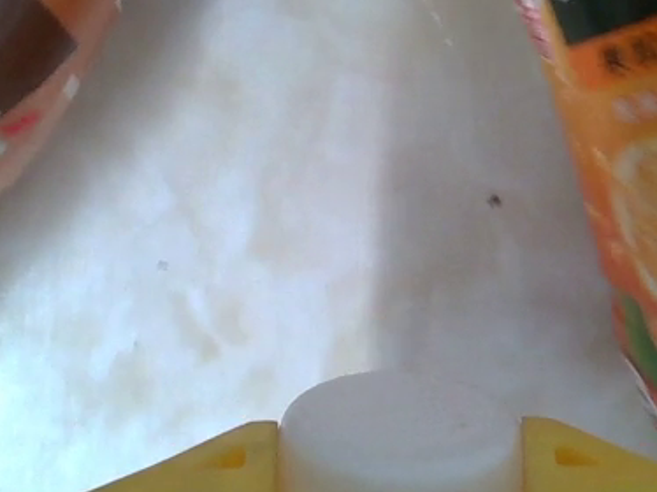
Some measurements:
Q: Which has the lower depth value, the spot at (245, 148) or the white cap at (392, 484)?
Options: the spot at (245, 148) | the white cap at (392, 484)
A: the white cap at (392, 484)
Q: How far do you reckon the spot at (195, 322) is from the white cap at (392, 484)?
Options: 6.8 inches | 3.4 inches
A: 3.4 inches
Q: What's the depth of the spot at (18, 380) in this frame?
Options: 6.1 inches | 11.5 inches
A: 6.1 inches
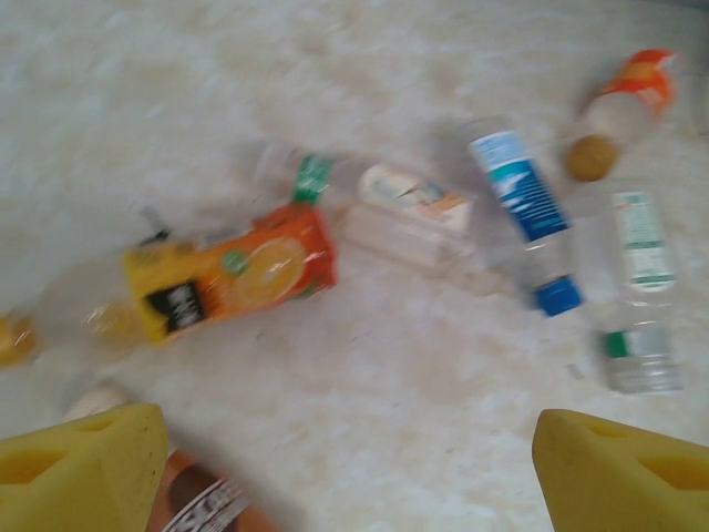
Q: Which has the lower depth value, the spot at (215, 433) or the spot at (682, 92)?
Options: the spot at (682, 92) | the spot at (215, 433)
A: the spot at (215, 433)
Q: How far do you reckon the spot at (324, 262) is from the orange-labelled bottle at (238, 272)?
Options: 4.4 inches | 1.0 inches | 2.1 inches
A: 2.1 inches
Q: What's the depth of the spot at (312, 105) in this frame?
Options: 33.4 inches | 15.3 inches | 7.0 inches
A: 15.3 inches
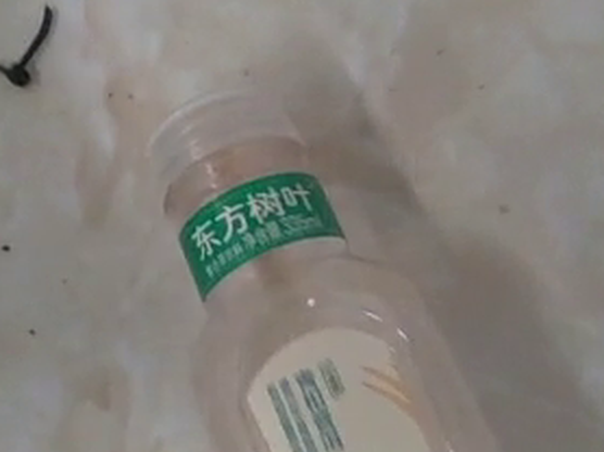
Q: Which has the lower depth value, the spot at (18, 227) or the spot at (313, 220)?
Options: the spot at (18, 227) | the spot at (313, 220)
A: the spot at (313, 220)
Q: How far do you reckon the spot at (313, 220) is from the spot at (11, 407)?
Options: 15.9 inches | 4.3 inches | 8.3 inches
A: 4.3 inches
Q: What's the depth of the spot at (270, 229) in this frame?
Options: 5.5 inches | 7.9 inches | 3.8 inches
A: 7.9 inches
